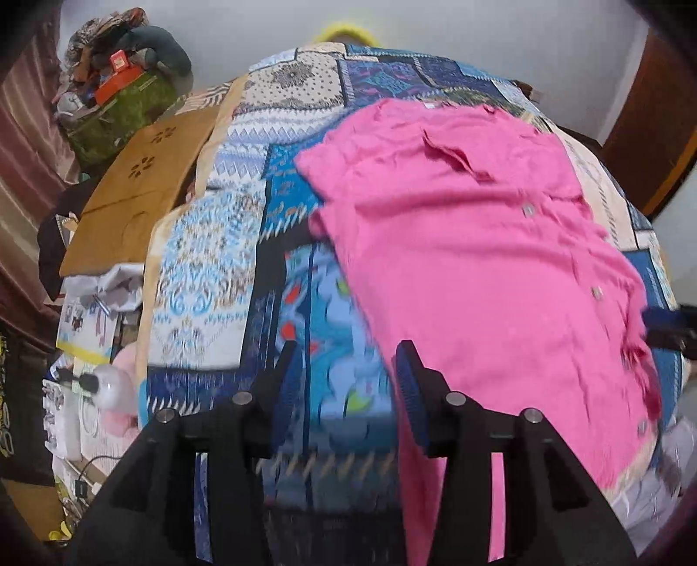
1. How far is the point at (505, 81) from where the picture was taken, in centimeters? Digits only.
50.7
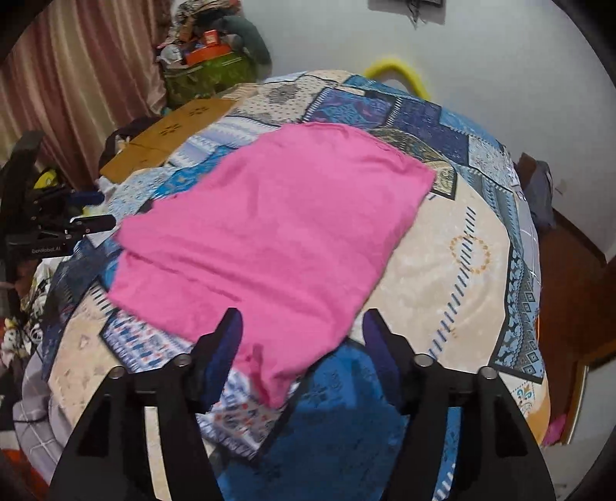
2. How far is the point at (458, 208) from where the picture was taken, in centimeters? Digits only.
25.2
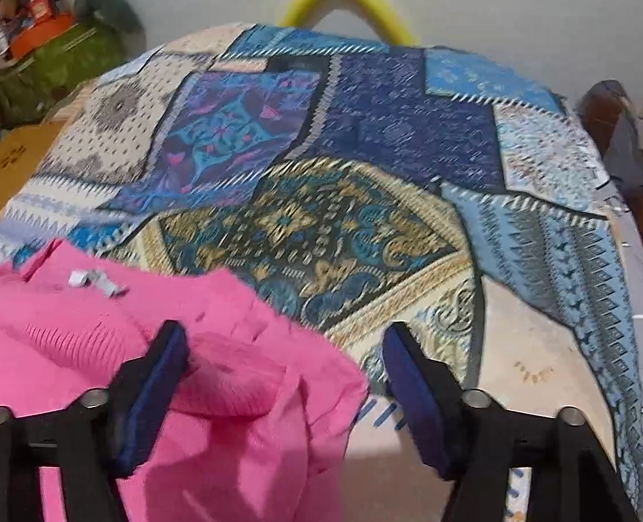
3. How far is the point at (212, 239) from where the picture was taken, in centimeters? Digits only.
22.3
